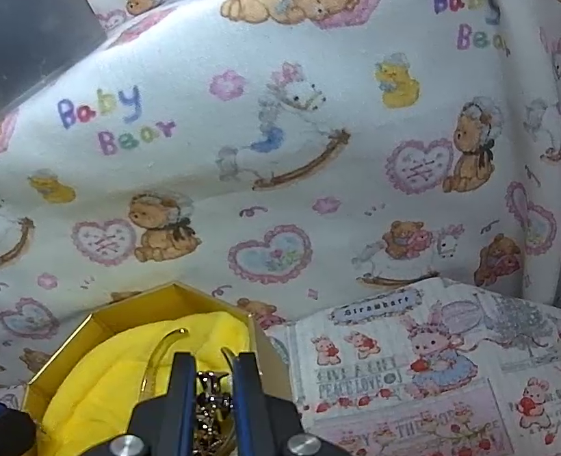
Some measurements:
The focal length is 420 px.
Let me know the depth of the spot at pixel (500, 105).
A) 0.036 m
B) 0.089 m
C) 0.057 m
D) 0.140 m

D

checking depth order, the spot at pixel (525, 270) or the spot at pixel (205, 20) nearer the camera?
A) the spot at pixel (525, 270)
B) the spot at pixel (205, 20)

B

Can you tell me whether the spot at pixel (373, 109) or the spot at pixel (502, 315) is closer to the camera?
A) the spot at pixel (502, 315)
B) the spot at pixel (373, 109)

B

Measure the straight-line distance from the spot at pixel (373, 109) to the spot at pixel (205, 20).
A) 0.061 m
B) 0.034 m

A

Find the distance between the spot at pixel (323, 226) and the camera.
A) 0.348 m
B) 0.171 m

B

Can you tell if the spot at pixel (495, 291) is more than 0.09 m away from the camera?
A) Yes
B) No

A

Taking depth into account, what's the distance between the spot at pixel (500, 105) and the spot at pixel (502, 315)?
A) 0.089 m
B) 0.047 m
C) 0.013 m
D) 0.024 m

A

